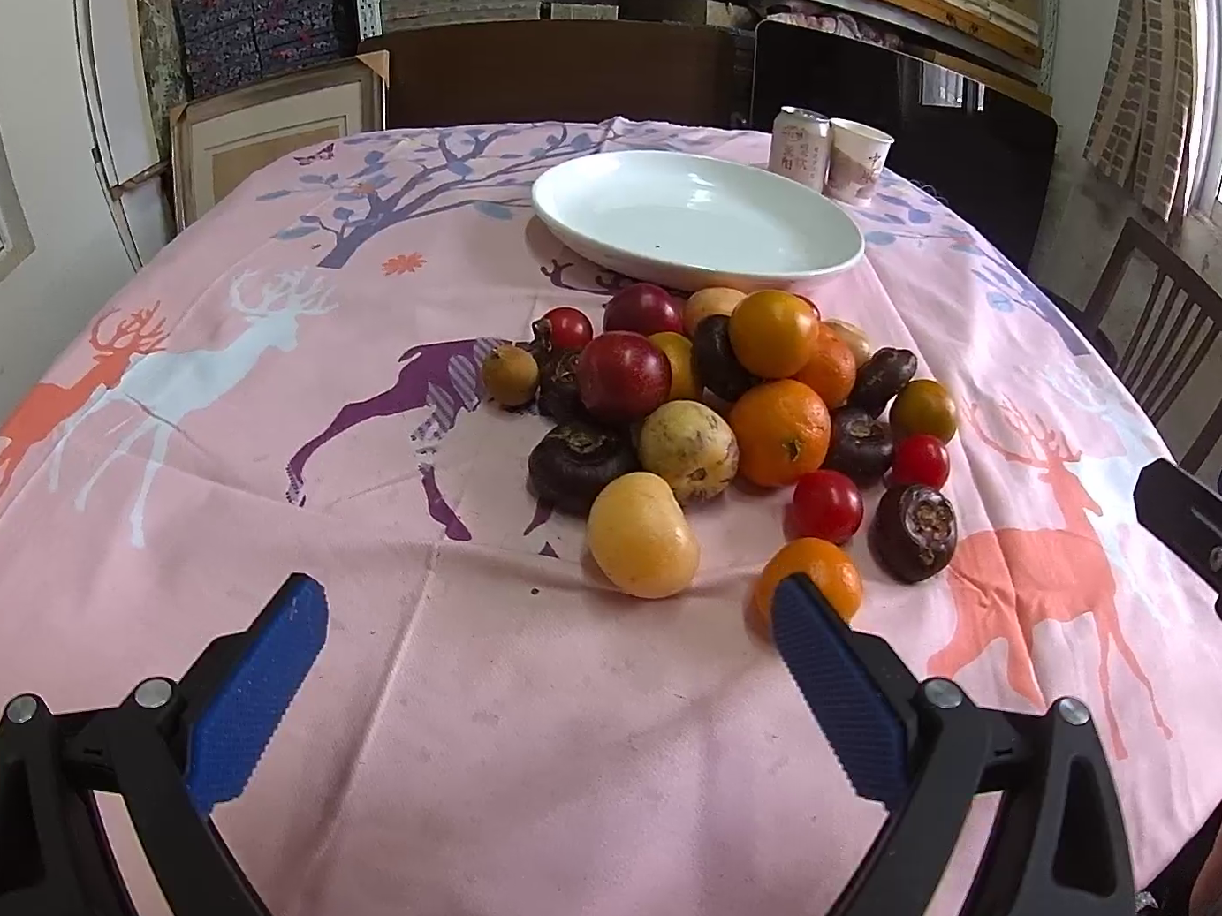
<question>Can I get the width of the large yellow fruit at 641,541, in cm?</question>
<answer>3.2 centimetres.</answer>
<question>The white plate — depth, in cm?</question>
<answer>41.4 centimetres.</answer>
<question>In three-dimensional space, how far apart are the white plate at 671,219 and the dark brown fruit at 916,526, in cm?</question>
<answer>31.7 centimetres.</answer>
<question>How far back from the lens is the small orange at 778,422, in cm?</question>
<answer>20.2 centimetres.</answer>
